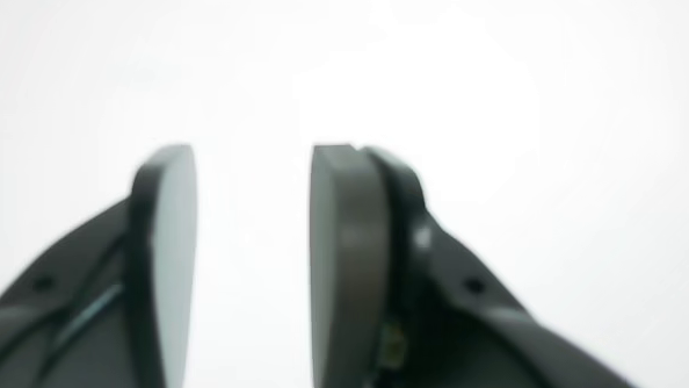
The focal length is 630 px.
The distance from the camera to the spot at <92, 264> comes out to 8.4 centimetres.
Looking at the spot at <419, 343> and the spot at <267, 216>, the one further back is the spot at <267, 216>.
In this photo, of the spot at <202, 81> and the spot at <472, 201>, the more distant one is the spot at <202, 81>.
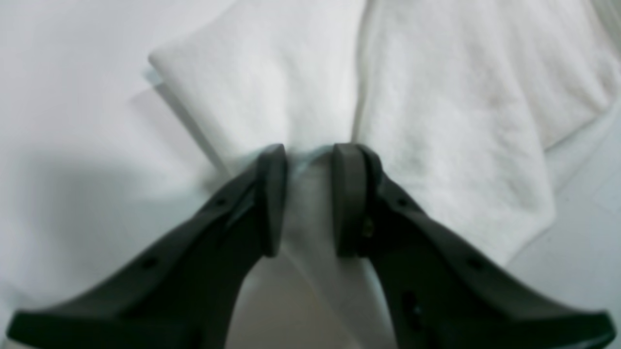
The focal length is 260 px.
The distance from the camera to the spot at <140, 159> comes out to 11.8 centimetres.
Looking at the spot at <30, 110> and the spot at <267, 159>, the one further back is the spot at <30, 110>.
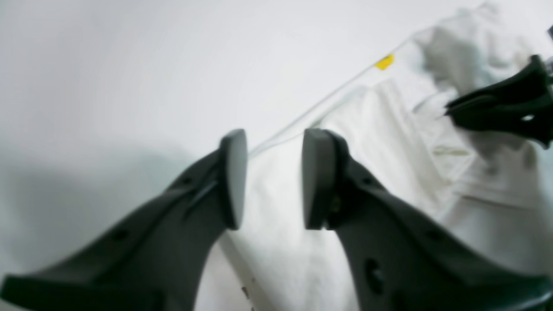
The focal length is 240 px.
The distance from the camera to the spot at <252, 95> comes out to 24.5 centimetres.
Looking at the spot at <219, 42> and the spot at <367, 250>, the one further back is the spot at <219, 42>.
